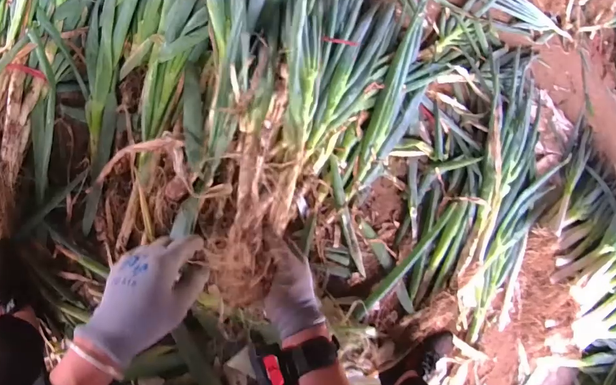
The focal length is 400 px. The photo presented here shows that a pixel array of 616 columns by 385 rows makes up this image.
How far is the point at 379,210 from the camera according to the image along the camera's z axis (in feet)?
2.94

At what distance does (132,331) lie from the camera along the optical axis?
0.28 metres

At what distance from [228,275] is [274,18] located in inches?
22.77

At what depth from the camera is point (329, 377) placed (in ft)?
1.34

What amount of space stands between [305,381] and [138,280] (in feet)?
0.75

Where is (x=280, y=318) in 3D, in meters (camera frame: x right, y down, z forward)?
(-0.027, 0.150, 0.465)

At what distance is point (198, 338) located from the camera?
574 mm

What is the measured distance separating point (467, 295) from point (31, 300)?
94.7cm

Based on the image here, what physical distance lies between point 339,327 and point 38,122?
687 millimetres

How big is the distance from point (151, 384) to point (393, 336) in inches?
20.00

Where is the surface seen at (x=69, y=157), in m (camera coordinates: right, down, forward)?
(-0.451, -0.066, 0.662)

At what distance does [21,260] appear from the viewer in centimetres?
58.3

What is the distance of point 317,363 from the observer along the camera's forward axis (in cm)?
41.6

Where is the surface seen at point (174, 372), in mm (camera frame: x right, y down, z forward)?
(-183, 275, 535)

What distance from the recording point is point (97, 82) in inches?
26.53

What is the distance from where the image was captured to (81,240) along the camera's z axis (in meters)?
0.65

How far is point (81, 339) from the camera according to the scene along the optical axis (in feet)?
0.90
